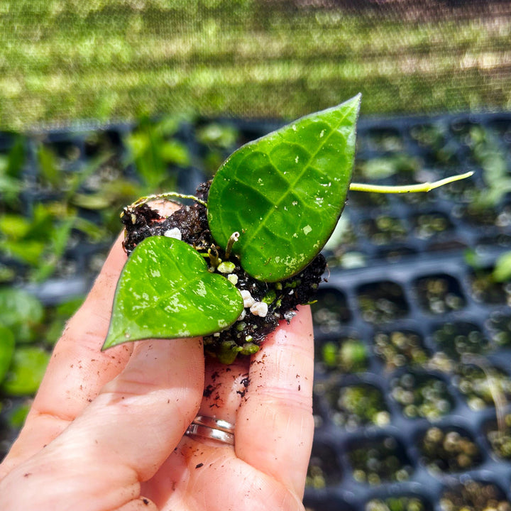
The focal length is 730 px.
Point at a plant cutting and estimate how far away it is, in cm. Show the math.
Location: (242, 240)
Endpoints: (103, 348), (358, 109)
Span in pixels = √((358 − 103)² + (348 − 109)²) = 349 px
Physical span ≈ 9.1 cm
Distance from the camera = focal length × physical span ÷ span in pixels = 730 × 9.1 ÷ 349 = 19.0 cm
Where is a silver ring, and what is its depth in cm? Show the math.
Location: (211, 429)
Endpoints: (189, 425), (233, 433)
Span in pixels = √((233 − 189)² + (433 − 425)²) = 45 px
Physical span ≈ 1.3 cm
Distance from the camera = focal length × physical span ÷ span in pixels = 730 × 1.3 ÷ 45 = 21.1 cm
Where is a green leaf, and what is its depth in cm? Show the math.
Location: (286, 191)
Endpoints: (240, 260), (358, 95)
Span in pixels = √((358 − 240)² + (260 − 95)²) = 203 px
Physical span ≈ 5.3 cm
Distance from the camera = focal length × physical span ÷ span in pixels = 730 × 5.3 ÷ 203 = 19.1 cm
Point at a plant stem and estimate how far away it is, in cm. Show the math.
Location: (409, 187)
Endpoints: (350, 189), (473, 172)
Span in pixels = √((473 − 350)² + (189 − 172)²) = 124 px
Physical span ≈ 3.2 cm
Distance from the camera = focal length × physical span ÷ span in pixels = 730 × 3.2 ÷ 124 = 18.8 cm
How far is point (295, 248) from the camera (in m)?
0.19
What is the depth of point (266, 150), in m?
0.19
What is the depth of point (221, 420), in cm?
21.8
